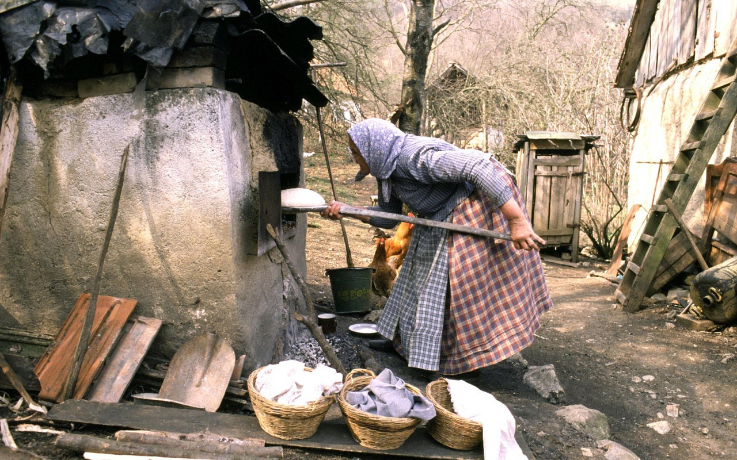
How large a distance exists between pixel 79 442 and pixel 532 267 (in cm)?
286

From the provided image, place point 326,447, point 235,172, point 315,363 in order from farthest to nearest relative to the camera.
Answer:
point 315,363 > point 235,172 > point 326,447

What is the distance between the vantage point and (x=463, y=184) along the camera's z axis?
11.7ft

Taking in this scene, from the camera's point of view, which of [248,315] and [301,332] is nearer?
[248,315]

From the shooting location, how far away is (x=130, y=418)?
262cm

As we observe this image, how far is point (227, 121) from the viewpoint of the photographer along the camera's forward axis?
9.88 ft

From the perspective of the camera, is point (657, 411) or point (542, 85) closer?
point (657, 411)

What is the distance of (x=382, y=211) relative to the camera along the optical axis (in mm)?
3816

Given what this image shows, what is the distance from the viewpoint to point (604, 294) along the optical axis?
269 inches

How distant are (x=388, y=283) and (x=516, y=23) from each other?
17.5 metres

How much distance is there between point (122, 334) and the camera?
3.06m

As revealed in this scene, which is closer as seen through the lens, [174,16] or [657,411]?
[174,16]

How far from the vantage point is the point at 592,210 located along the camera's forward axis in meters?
11.2

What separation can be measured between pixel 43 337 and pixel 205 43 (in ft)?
6.45

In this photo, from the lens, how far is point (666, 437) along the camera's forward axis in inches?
129

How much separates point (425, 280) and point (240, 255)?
48.5 inches

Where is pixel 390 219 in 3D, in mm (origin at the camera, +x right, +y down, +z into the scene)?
(148, -71, 3641)

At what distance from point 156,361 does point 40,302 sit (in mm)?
822

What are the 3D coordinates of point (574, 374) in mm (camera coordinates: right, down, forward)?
(1620, 1140, 4277)

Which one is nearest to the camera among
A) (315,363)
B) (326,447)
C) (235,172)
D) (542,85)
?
(326,447)

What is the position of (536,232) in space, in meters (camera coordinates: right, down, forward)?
(2.90, 0.04, 9.40)

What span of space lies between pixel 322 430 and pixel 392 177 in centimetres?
172

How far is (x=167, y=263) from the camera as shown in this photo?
3.10 meters
